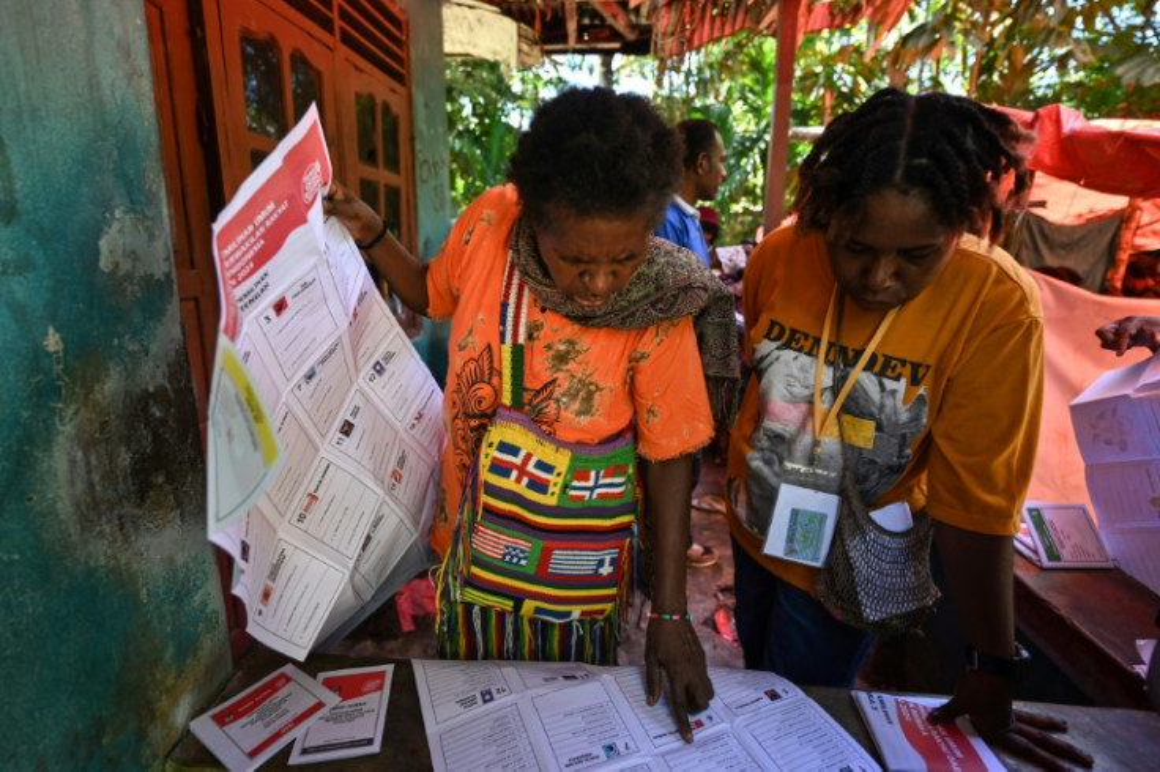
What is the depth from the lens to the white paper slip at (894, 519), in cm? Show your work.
Edge pixels: (870, 517), (913, 517)
Physical size across the view ≈ 8.3 cm
Size in the image = 913 - 870 = 43 px
Focal length ≈ 630 px
Distance = focal length · physical size / size in the image = 630 · 8.3 / 43 = 121.6 cm
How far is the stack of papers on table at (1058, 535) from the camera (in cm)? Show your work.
Edge pixels: (1014, 545), (1108, 550)
Physical size across the view ≈ 32.9 cm
Size in the image = √((1108 - 1014)² + (550 - 545)²) = 94 px
Distance = focal length · physical size / size in the image = 630 · 32.9 / 94 = 220.5 cm
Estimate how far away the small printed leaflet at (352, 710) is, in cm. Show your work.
Edge pixels: (288, 764), (393, 665)
Physical size across the view ≈ 26.2 cm
Size in the image = √((393 - 288)² + (764 - 665)²) = 144 px
Distance = focal length · physical size / size in the image = 630 · 26.2 / 144 = 114.6 cm
